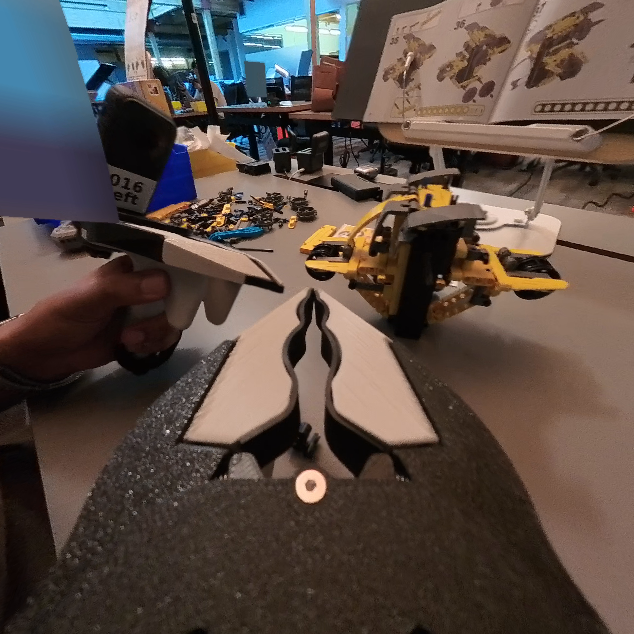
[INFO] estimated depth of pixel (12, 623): 12cm
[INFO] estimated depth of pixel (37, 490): 18cm
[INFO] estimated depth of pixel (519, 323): 27cm
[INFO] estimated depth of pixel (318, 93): 194cm
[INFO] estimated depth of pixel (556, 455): 17cm
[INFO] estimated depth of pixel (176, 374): 24cm
